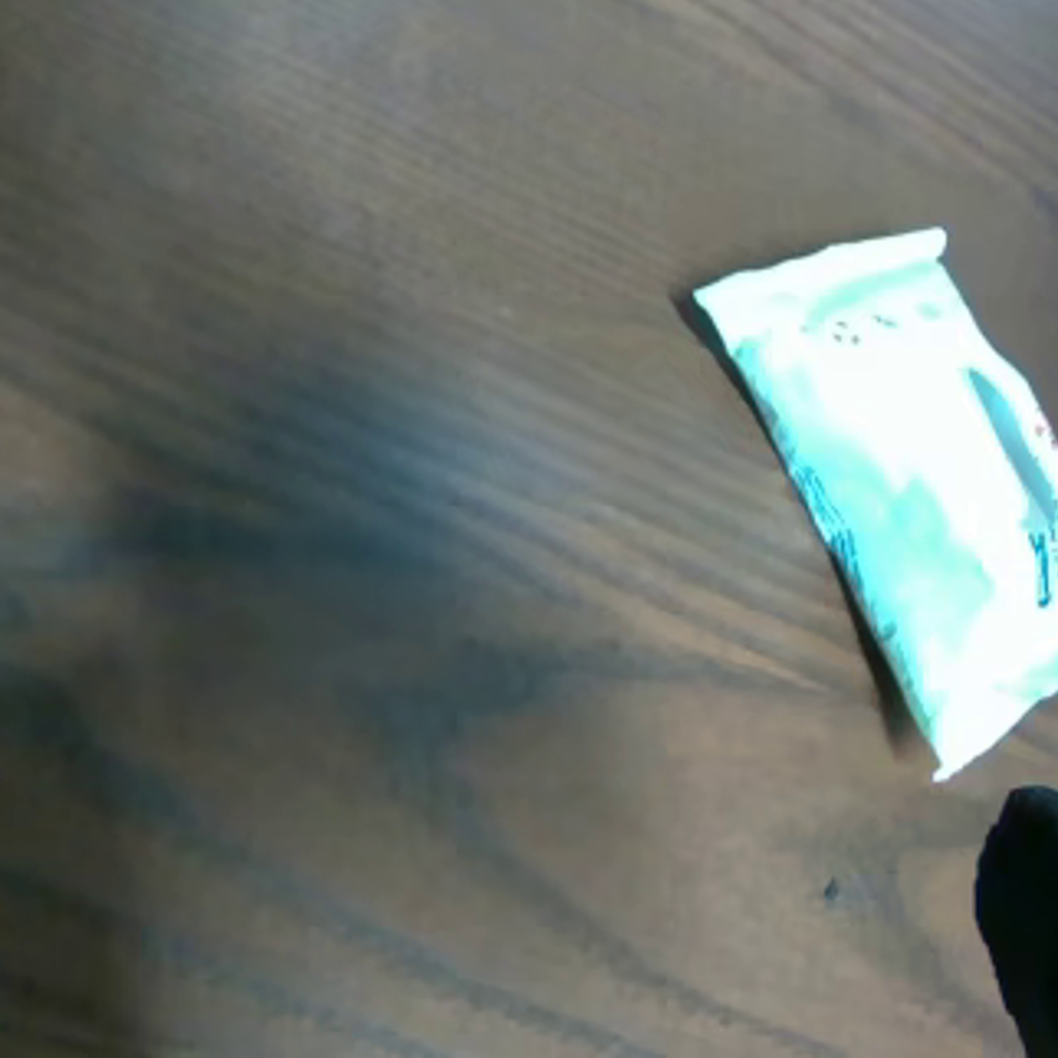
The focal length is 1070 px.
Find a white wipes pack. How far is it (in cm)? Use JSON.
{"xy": [921, 451], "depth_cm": 24.5}
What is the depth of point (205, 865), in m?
0.18
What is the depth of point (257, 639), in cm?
19.7
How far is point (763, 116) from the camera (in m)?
0.30
